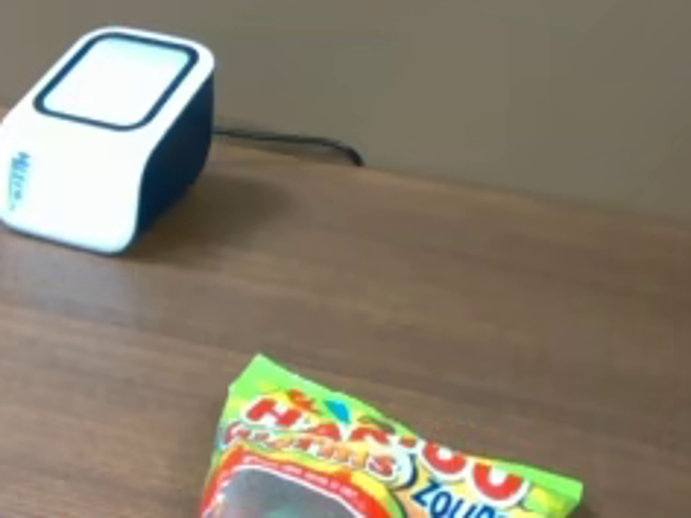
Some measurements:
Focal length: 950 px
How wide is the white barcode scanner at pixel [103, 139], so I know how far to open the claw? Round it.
About 11 cm
